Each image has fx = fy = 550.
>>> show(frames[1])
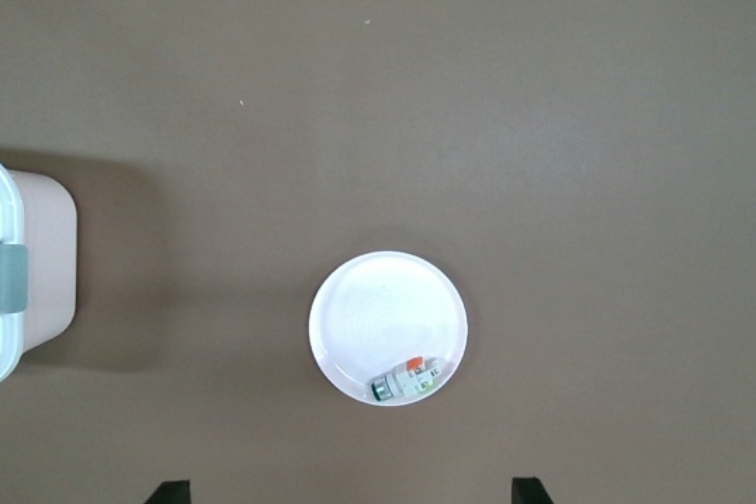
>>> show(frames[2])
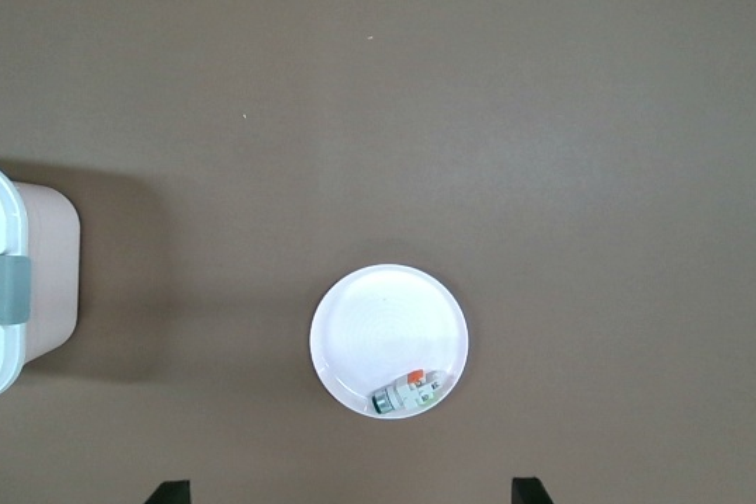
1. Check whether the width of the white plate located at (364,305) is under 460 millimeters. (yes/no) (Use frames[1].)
Yes.
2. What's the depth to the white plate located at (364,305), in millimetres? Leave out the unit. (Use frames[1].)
639
